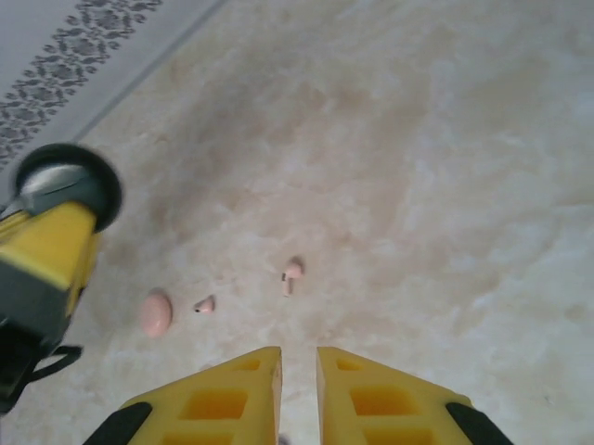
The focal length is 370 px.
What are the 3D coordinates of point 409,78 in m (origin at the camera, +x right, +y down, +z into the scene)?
(0.096, -0.127, 0.311)

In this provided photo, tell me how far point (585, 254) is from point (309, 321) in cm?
21.0

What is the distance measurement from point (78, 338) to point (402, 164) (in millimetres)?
519

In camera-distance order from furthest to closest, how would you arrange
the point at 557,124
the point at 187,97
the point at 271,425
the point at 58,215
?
the point at 187,97 → the point at 557,124 → the point at 58,215 → the point at 271,425

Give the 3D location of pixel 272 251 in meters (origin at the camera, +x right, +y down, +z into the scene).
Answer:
(-0.025, 0.025, 0.364)

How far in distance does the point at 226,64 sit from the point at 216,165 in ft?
0.42

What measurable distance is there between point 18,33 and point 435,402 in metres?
0.62

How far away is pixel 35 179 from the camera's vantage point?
174 mm

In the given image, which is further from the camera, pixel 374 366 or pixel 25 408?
pixel 25 408

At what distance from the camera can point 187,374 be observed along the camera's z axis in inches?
15.86

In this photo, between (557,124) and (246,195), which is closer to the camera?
(557,124)

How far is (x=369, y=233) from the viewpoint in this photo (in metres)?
0.31

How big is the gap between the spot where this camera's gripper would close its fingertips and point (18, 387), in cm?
17.4

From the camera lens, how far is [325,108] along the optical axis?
35.4cm

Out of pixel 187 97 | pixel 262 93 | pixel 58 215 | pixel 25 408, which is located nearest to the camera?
pixel 58 215

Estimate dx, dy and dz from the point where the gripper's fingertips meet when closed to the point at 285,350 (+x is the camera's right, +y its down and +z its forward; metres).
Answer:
(-0.012, 0.081, 0.246)

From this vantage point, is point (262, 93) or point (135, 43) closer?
point (262, 93)

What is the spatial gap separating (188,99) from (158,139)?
71 millimetres

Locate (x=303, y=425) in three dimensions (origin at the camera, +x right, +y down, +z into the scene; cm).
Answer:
(0.6, 17.5, 31.8)

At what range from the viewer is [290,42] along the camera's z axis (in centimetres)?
39.0

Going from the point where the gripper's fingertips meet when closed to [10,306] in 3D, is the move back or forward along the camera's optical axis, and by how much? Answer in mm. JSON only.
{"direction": "forward", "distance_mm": 81}

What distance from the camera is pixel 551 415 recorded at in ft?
0.74

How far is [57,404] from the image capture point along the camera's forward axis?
0.54 meters

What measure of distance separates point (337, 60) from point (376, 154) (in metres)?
0.11

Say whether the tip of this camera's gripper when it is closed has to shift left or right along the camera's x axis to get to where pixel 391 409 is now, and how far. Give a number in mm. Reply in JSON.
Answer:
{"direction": "right", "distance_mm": 18}

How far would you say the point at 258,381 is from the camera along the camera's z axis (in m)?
0.07

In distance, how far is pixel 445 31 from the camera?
300mm
